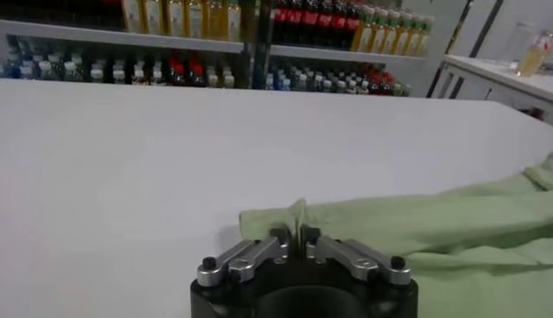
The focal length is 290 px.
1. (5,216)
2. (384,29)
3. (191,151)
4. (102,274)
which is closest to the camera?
(102,274)

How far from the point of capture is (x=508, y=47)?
133.6 cm

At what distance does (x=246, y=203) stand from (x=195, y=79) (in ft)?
3.327

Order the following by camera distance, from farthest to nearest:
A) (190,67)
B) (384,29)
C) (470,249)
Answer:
1. (384,29)
2. (190,67)
3. (470,249)

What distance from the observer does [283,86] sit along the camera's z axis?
4.325 feet

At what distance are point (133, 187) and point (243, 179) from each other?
0.111 m

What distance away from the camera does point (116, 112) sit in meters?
0.388

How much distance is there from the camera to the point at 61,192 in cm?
25.7

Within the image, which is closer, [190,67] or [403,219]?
[403,219]

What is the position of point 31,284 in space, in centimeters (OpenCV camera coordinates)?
(-16.4, 8.1, 18.9)

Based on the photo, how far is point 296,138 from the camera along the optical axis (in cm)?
41.4

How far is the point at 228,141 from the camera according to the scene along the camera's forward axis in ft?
1.241

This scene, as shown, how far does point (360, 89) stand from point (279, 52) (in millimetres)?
495

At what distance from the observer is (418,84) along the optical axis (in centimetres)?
158.5

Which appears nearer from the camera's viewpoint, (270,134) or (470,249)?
(470,249)

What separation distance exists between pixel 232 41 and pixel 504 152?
3.192ft

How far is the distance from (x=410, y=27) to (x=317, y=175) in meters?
1.363

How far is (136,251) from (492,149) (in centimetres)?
57.4

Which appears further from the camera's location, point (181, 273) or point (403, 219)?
point (403, 219)

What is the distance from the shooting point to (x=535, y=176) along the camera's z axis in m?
0.428

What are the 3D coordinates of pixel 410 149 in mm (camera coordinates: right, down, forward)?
(212, -23, 449)

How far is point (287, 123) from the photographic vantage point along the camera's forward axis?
449 millimetres

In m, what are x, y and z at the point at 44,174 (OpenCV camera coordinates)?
(-0.225, 0.010, 0.273)
